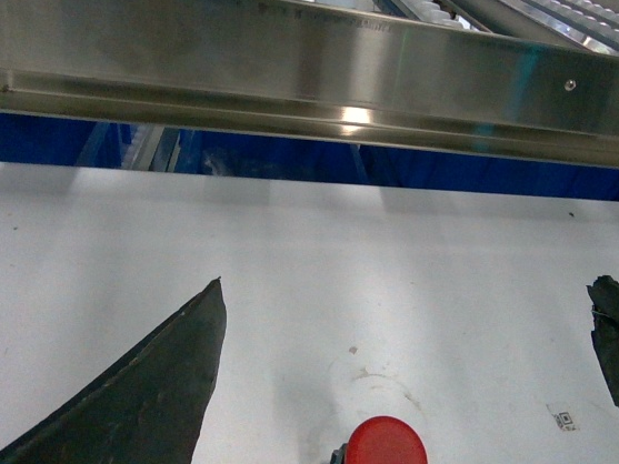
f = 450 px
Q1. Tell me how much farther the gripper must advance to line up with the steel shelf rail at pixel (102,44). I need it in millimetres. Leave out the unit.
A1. 206

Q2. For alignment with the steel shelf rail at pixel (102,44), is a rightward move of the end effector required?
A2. no

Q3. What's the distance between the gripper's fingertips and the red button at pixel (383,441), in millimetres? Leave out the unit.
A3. 131

